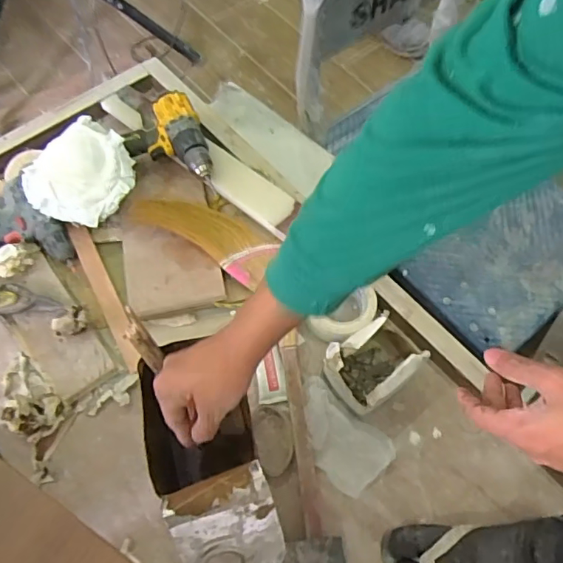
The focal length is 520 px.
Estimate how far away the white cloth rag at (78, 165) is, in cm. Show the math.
Edges: (119, 134), (45, 215)
True size ~ 16.9 cm
Apparent size = sqrt((119 - 45)**2 + (215 - 134)**2) = 110 px
Distance from the camera = focal length * true size / apparent size = 520 * 16.9 / 110 = 79.9 cm
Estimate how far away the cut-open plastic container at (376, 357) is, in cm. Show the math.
Edges: (339, 398), (403, 335)
True size ~ 13.5 cm
Apparent size = sqrt((403 - 339)**2 + (398 - 335)**2) = 90 px
Distance from the camera = focal length * true size / apparent size = 520 * 13.5 / 90 = 78.0 cm
